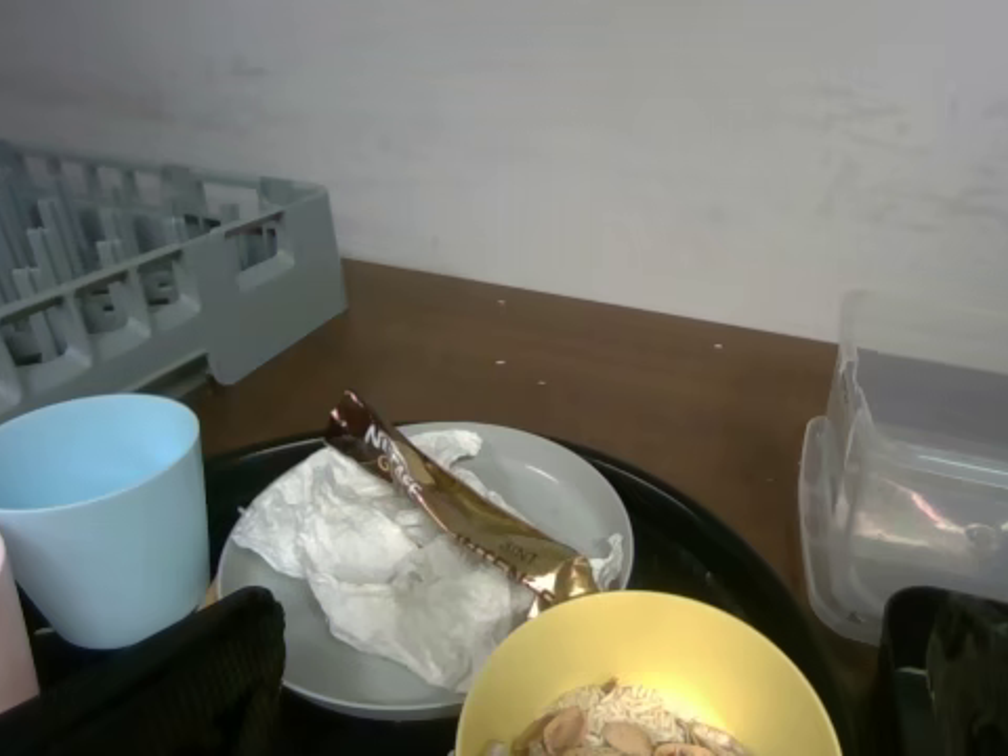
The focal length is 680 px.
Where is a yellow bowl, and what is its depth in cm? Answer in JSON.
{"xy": [647, 639], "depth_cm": 25.4}
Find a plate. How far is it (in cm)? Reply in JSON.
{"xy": [547, 481], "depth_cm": 38.4}
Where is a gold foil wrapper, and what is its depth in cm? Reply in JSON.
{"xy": [536, 559], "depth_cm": 30.4}
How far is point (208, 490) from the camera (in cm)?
35.6
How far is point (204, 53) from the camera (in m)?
0.641
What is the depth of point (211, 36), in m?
0.632
